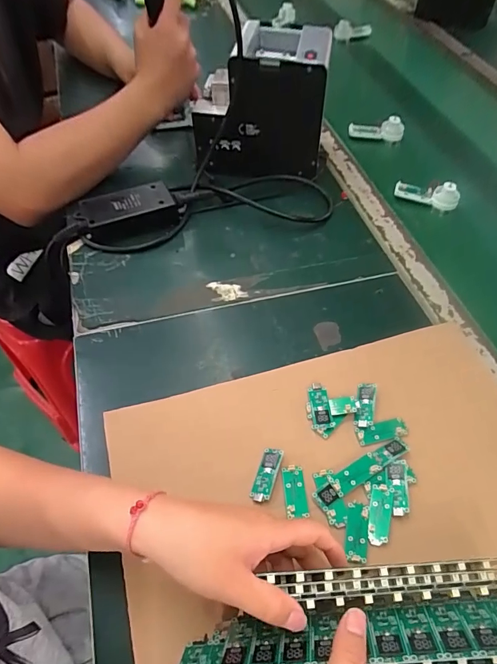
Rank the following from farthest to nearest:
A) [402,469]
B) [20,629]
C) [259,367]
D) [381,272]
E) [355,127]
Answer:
[355,127]
[381,272]
[259,367]
[402,469]
[20,629]

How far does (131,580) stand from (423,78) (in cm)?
111.7

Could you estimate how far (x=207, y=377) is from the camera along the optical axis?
0.419 meters

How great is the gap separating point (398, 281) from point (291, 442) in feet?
0.883

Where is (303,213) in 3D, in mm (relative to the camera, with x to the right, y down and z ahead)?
(80, -153, 594)

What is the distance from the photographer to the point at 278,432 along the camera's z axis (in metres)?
0.375

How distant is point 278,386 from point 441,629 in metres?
0.253

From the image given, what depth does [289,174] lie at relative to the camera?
0.635 m

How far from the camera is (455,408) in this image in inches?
14.99

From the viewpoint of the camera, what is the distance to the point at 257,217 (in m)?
0.600

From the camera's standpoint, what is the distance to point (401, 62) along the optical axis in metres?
1.031

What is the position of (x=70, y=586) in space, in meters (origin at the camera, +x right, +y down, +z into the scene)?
(-0.178, 0.257, 0.367)

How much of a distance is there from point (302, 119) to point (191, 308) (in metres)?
0.313

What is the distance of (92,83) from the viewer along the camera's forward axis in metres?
0.826

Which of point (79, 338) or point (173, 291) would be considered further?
point (173, 291)

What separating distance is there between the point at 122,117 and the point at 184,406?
438 millimetres

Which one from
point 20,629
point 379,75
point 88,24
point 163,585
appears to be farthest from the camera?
point 379,75

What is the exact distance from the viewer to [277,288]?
0.506 metres

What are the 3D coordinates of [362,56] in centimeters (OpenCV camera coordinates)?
(27.7, -61.8, 106.3)

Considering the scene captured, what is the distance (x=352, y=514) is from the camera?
30.9cm

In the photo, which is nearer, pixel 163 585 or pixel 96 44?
pixel 163 585

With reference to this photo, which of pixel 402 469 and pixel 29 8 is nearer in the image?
pixel 402 469

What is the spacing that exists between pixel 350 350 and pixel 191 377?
0.174 metres
